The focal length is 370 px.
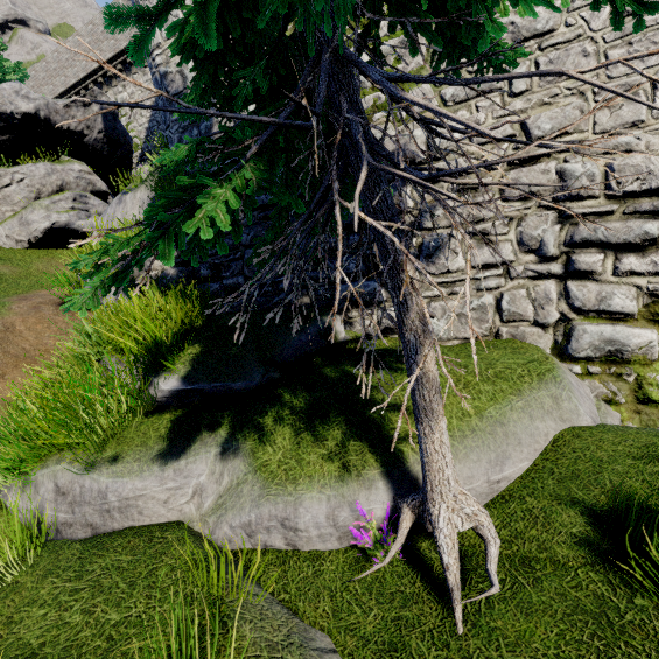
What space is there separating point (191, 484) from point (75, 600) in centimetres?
125

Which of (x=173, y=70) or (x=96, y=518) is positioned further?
(x=173, y=70)

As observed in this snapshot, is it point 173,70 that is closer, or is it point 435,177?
point 435,177

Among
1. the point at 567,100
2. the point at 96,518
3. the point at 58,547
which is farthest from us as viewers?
the point at 567,100

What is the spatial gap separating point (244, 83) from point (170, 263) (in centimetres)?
193

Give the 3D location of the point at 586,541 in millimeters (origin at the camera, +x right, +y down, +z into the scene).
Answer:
(1965, 1631, 2978)

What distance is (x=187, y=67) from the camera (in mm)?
6892

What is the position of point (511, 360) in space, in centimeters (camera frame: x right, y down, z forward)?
(210, 36, 443)

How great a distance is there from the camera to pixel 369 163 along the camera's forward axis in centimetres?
219

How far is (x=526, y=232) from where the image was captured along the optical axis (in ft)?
16.3

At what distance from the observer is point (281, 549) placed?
11.6 ft

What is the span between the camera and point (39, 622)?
9.11ft

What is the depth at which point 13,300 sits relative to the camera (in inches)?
319

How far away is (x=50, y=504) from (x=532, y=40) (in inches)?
318

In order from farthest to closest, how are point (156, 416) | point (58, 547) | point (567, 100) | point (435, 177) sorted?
point (567, 100), point (156, 416), point (58, 547), point (435, 177)

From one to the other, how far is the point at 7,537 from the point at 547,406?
578cm

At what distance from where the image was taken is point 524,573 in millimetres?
2966

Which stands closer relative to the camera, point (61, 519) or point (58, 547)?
point (58, 547)

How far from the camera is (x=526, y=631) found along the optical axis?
8.39 feet

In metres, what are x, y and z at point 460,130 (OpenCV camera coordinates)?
(0.91, -1.40, 2.65)

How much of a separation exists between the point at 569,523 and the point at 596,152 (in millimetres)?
4248

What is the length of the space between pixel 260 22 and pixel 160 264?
6.09 metres

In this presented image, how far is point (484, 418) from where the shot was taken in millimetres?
3916
